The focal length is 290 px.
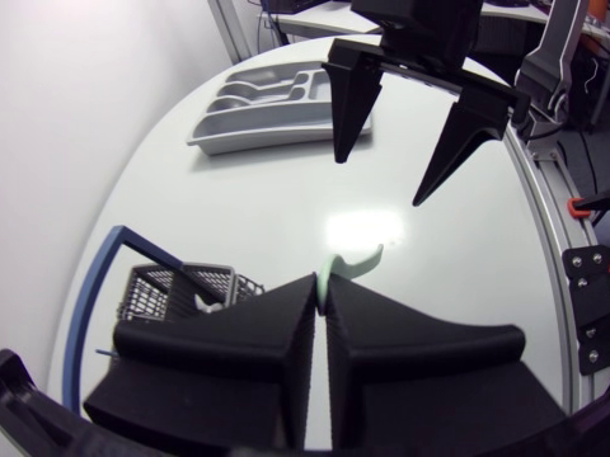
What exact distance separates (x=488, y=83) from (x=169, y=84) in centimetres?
98.6

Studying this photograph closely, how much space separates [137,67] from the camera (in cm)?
66.8

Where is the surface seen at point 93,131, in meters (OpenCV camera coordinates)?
(-0.545, -0.233, 0.559)

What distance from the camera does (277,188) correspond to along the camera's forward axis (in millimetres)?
470

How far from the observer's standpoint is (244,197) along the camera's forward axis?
1.570ft

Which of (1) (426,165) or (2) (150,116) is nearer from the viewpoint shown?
(1) (426,165)

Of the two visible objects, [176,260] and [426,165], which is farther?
[426,165]

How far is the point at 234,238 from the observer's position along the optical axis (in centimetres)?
43.7

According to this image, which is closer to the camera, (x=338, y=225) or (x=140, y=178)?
(x=338, y=225)

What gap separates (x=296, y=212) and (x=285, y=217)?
0.74 inches

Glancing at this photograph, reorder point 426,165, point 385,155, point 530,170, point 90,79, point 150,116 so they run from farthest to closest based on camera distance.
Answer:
point 150,116
point 90,79
point 385,155
point 426,165
point 530,170

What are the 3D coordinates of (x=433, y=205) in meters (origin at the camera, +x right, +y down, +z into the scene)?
(0.182, -0.031, 0.378)

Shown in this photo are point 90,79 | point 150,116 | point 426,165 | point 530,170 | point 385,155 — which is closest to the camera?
point 530,170

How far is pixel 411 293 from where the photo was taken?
1.066 feet

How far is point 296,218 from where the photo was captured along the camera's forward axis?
0.427 metres

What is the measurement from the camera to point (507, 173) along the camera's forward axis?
369mm

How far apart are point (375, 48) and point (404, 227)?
0.824ft

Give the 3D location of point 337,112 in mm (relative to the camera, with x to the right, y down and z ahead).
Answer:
(25, -90, 209)

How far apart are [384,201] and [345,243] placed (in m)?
0.087

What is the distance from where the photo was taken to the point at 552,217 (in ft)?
0.894

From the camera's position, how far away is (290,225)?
42.3 cm

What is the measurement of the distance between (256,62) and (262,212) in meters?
0.610

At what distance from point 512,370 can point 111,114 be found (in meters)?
0.866
